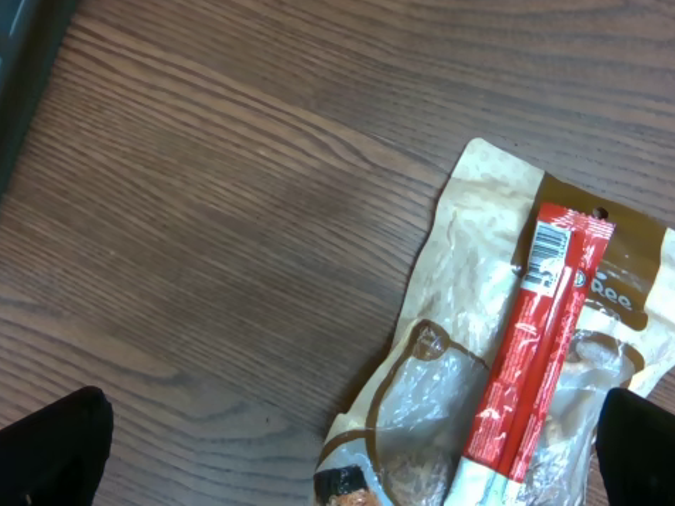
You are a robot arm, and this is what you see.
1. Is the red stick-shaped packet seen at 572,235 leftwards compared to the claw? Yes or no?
no
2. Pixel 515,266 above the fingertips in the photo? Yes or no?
yes
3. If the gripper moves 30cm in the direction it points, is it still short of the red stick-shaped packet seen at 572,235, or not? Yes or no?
no
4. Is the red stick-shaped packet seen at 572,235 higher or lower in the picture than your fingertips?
higher
